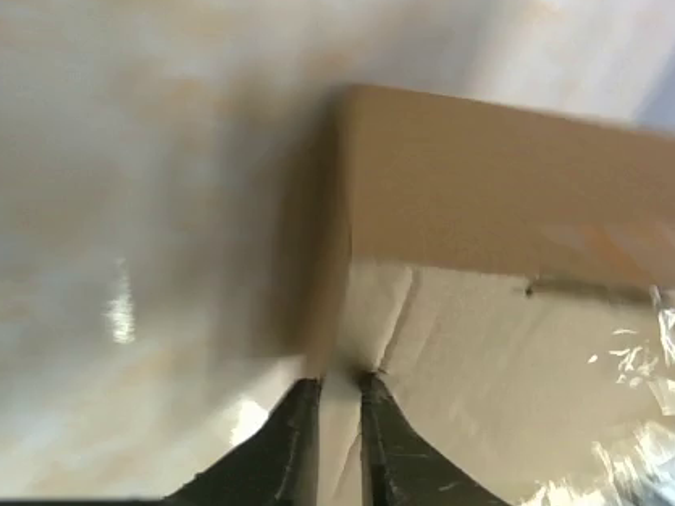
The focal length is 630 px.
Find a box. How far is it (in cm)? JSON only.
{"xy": [504, 243], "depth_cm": 12.7}
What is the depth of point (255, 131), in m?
0.133
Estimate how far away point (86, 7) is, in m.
0.085
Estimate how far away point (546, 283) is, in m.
0.124
